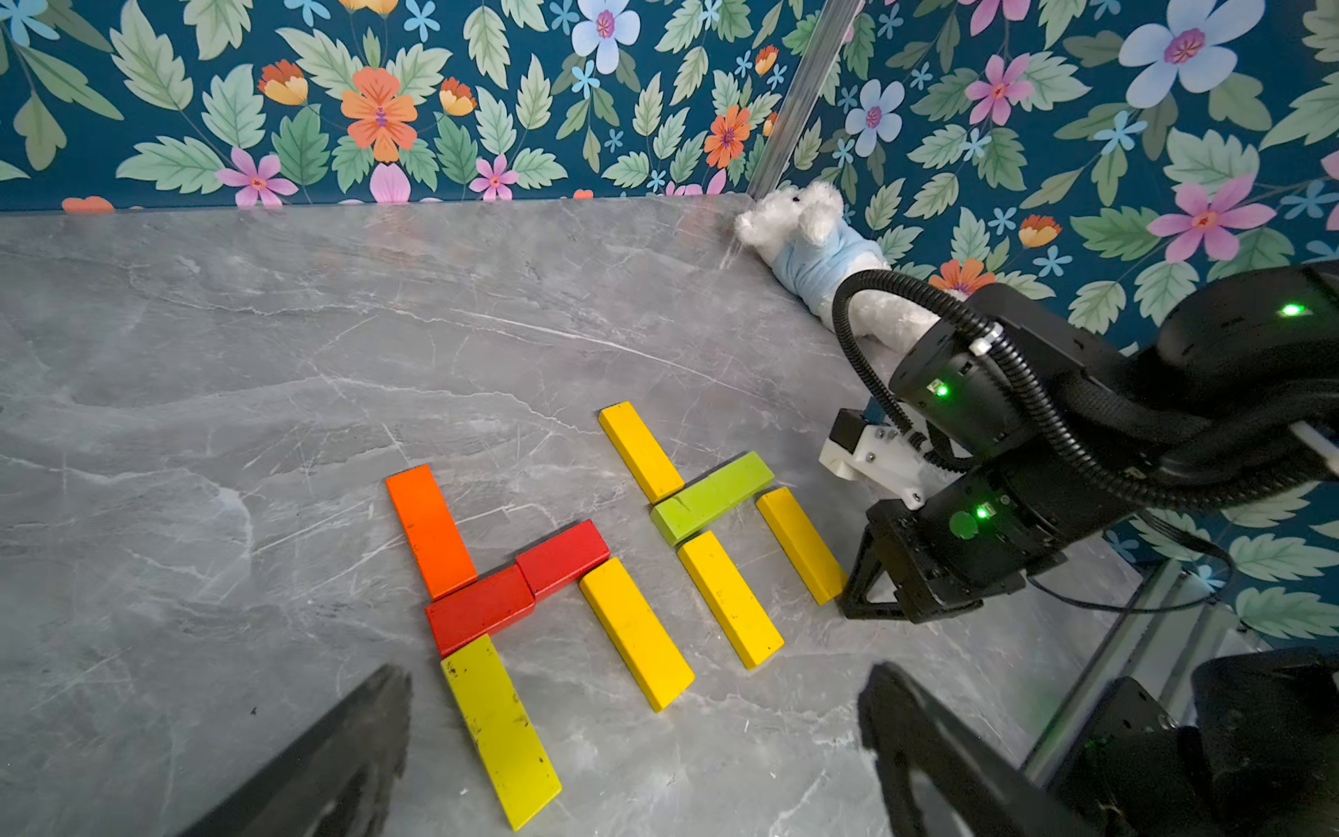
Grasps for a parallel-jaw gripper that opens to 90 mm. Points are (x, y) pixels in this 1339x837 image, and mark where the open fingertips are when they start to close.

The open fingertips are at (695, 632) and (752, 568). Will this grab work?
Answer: Yes

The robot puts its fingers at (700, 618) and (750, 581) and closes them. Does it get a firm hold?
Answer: Yes

